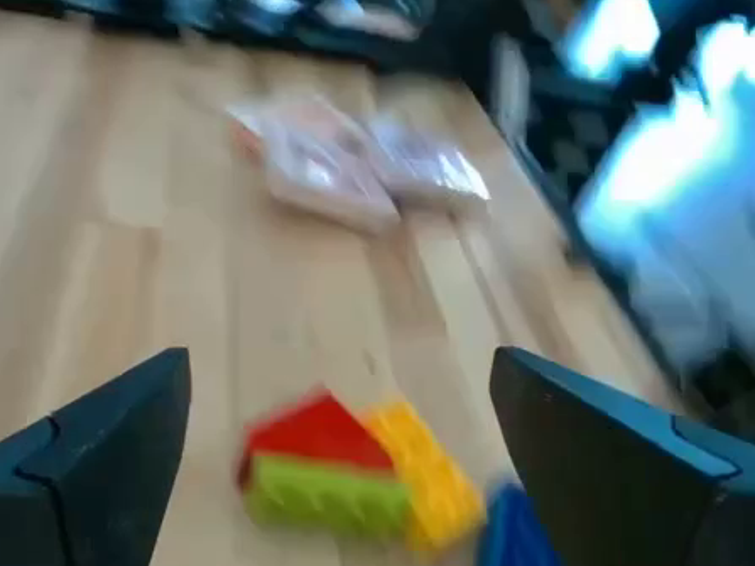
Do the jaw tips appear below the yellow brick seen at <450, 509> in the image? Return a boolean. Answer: False.
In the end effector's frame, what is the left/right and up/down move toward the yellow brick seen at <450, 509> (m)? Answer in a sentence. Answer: Slide 0.052 metres to the right and 0.114 metres down.
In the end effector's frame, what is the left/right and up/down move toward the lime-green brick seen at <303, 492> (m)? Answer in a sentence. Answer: Slide 0.010 metres to the left and 0.096 metres down.
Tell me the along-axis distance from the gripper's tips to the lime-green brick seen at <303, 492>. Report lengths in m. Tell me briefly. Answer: Estimated 0.076 metres.
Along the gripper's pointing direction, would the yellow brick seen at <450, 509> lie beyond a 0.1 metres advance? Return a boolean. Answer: False
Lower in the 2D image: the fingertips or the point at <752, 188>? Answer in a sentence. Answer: In the 2D image, the fingertips appear lower than the point at <752, 188>.
